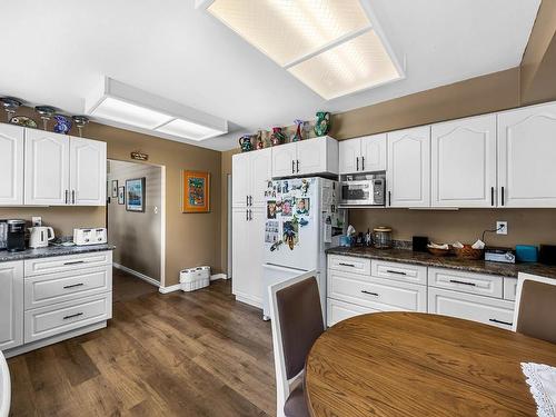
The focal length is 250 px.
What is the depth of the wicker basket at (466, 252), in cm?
224.0
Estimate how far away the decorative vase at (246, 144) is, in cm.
364.3
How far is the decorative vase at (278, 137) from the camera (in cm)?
332.0
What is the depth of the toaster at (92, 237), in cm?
287.9
